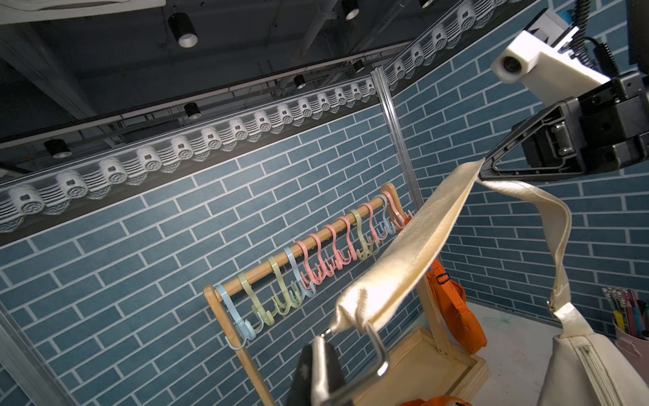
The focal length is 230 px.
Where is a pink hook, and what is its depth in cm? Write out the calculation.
Position in the image: (336, 251)
Opposite edges: (329, 224), (340, 269)
Size in pixels = √((340 - 329)² + (269 - 224)²) = 46 px
True size ≈ 11.1 cm
Distance from the camera = focal length · true size / size in pixels = 230 · 11.1 / 46 = 55.5 cm
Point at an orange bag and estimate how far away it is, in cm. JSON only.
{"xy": [460, 320], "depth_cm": 60.3}
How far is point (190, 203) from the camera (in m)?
0.615
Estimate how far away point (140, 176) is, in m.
0.558
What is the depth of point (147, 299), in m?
0.572
